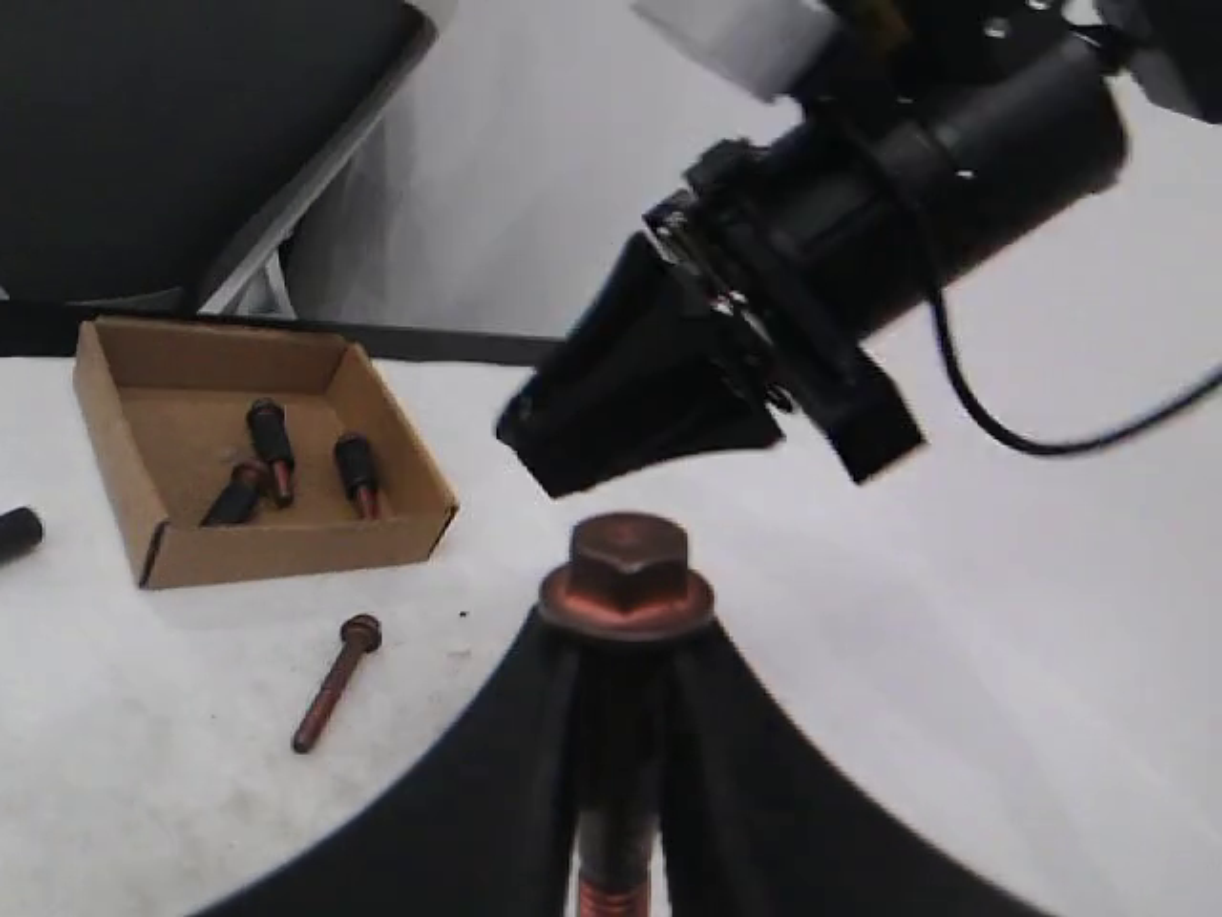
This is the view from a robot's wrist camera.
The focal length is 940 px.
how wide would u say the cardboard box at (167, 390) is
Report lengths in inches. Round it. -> 6 in
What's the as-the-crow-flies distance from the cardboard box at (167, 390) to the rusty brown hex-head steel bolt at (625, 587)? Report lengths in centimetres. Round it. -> 51 cm
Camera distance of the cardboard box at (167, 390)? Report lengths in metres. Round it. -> 0.54 m
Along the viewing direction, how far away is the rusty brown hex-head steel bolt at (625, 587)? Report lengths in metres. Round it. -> 0.10 m
